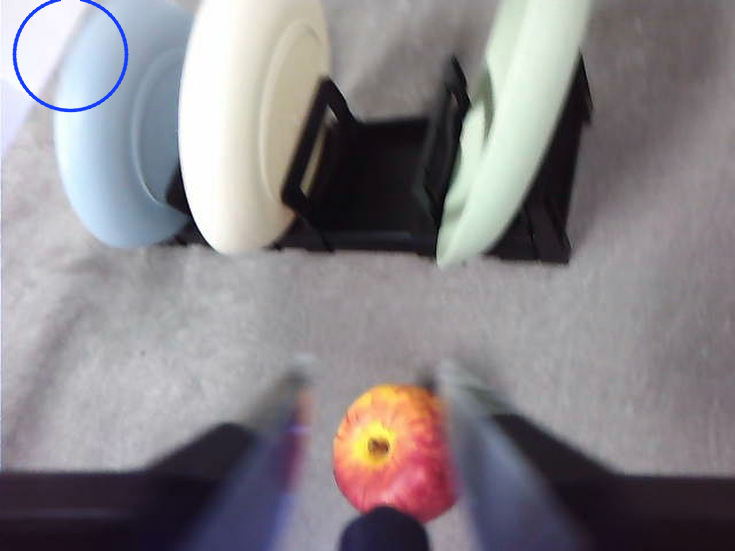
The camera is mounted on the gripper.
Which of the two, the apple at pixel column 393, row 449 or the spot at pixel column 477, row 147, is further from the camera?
The spot at pixel column 477, row 147

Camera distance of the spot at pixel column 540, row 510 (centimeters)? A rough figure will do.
8 centimeters

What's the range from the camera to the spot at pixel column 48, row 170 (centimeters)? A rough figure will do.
69 centimeters

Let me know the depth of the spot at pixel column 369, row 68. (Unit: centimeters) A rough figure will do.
48 centimeters

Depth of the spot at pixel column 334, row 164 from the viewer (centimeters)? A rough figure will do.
41 centimeters

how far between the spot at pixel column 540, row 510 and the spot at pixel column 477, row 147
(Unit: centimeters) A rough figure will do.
32 centimeters

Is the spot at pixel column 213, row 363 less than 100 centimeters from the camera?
Yes

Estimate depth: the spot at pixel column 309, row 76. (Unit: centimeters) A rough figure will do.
36 centimeters

